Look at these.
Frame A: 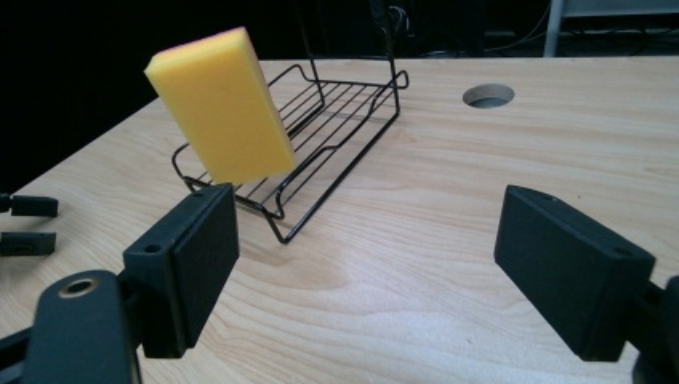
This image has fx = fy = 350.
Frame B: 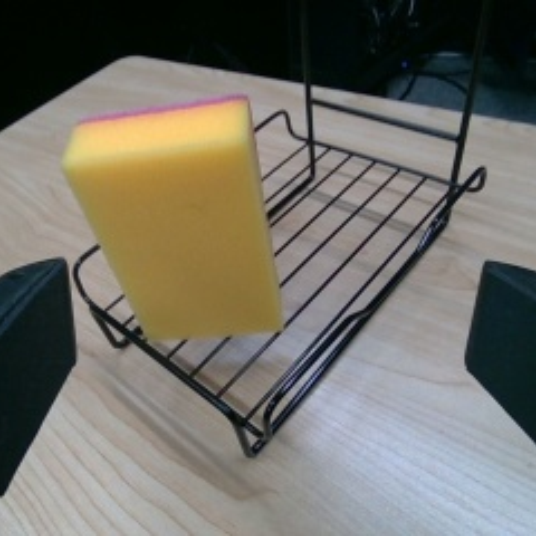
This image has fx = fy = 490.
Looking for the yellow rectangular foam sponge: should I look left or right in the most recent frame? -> Left.
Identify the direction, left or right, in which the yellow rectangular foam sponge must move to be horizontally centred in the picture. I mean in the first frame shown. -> Right.
